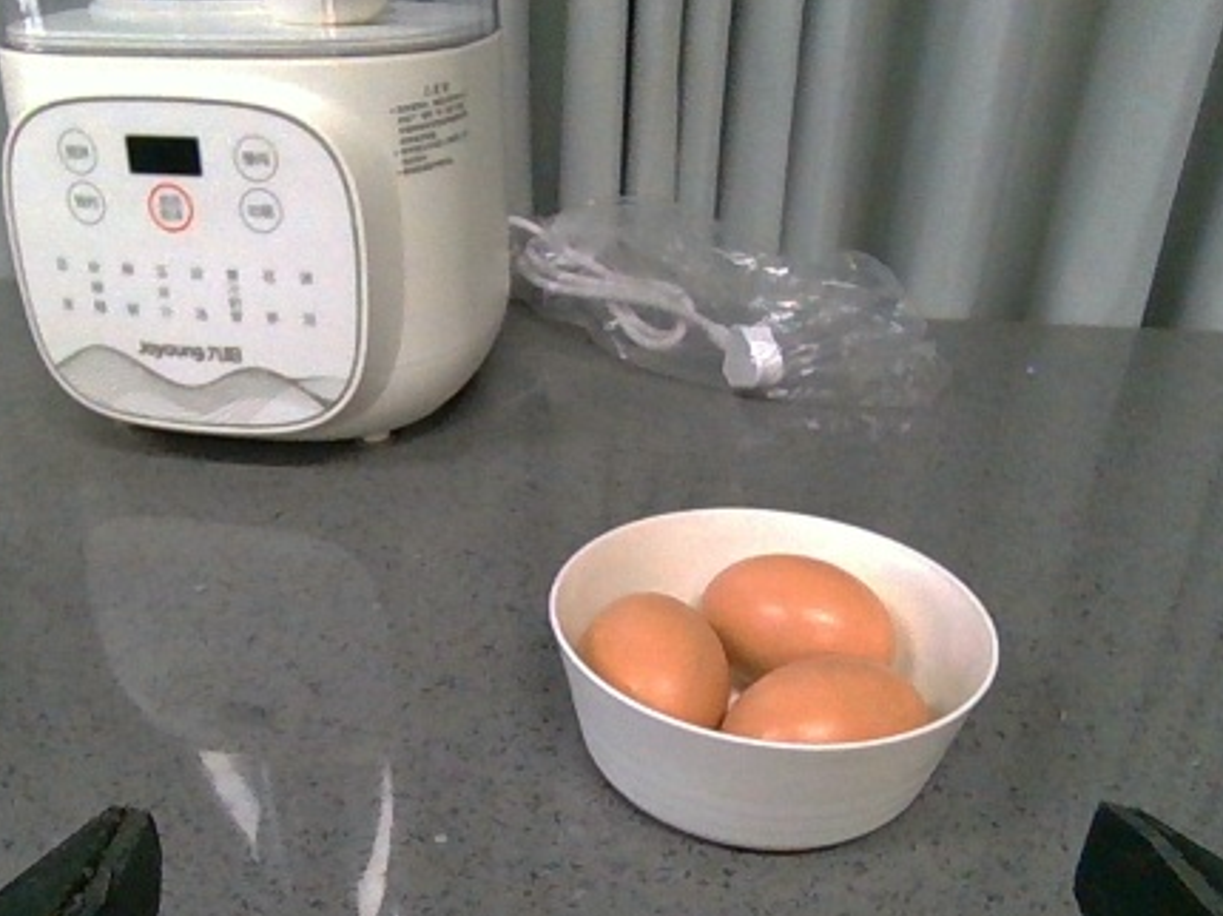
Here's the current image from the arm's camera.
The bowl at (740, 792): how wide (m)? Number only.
0.107
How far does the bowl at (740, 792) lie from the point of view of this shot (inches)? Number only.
10.7
